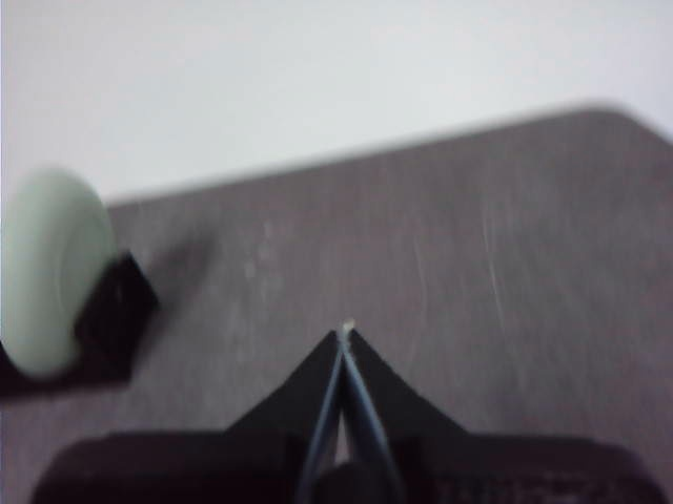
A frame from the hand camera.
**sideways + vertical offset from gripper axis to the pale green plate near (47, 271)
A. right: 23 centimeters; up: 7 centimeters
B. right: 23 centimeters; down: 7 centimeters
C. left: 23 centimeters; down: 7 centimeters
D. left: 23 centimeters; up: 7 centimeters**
C

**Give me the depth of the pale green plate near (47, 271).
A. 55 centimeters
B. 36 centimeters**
B

